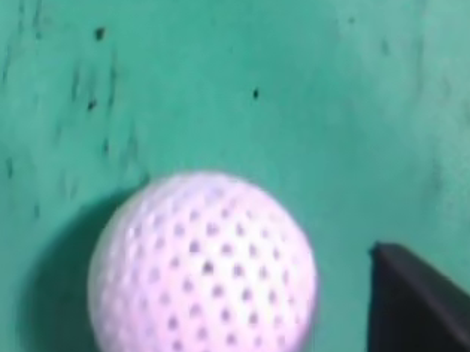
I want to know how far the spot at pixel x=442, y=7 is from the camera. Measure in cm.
16.4 centimeters
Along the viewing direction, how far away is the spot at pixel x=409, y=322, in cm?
9.4 centimeters
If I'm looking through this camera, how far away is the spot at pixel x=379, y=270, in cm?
10.5 centimeters
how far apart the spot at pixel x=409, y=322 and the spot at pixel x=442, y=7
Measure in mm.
92 millimeters
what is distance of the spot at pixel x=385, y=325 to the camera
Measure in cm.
10.1 centimeters
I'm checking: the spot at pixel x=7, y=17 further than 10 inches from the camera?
No
